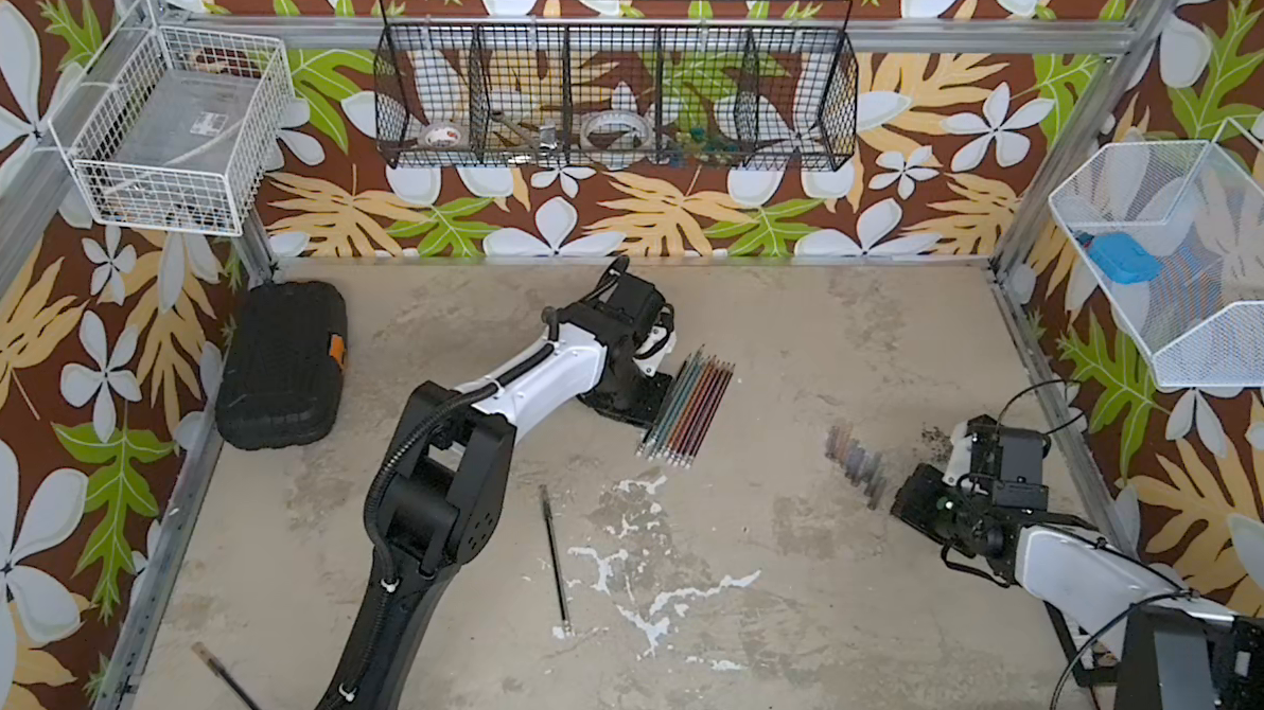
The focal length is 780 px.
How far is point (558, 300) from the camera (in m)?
1.18
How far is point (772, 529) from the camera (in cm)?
94.9
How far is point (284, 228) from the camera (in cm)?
122.5
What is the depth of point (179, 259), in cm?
105.2
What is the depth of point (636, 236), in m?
1.24
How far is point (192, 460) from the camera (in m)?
1.07
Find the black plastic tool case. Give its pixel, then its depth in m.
(283, 371), 1.019 m
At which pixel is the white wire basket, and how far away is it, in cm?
(158, 157), 83.0 cm
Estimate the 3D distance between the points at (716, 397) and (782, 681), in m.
0.37
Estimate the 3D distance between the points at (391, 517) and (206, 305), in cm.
65.1
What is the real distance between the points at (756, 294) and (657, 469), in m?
0.36
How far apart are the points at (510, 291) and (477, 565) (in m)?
0.61
